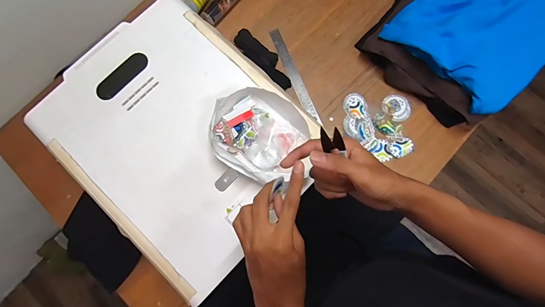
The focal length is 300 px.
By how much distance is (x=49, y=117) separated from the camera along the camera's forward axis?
1.887 ft

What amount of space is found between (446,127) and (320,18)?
17.03 inches

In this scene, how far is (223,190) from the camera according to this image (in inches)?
21.61

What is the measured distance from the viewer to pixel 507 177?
1493 mm

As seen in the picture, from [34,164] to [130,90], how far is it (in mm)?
366

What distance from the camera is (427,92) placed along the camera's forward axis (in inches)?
28.02

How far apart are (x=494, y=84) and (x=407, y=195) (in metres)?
0.498

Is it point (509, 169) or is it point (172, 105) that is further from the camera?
point (509, 169)

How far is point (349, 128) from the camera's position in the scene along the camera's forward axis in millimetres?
736

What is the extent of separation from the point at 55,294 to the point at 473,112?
6.005 ft

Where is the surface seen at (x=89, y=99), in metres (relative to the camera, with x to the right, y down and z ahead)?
(-0.360, -0.106, 0.583)

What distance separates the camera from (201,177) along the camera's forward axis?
21.71 inches

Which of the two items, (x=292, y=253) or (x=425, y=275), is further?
(x=425, y=275)

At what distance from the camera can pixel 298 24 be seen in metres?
0.797

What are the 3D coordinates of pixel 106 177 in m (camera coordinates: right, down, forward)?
(-0.311, 0.046, 0.554)

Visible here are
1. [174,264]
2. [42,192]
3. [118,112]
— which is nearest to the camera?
[174,264]

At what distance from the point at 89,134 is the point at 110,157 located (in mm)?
63

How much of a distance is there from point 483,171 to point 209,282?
1.532m

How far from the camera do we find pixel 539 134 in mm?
1522

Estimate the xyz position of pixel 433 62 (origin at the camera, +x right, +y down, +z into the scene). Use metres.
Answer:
(0.364, -0.205, 0.668)

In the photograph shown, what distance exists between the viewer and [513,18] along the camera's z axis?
736 millimetres

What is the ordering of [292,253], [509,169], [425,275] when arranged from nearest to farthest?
1. [292,253]
2. [425,275]
3. [509,169]
